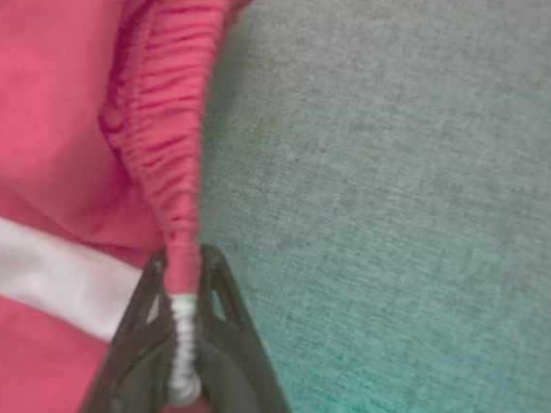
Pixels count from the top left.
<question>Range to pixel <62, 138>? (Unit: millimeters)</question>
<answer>Maybe 87 mm.</answer>
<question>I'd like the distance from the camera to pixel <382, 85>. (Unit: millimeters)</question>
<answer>Estimated at 130 mm.</answer>
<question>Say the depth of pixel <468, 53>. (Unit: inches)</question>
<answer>Estimated at 5.3 in.</answer>
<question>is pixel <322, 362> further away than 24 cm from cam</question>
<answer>No</answer>
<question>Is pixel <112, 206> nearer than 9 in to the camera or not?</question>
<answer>Yes</answer>
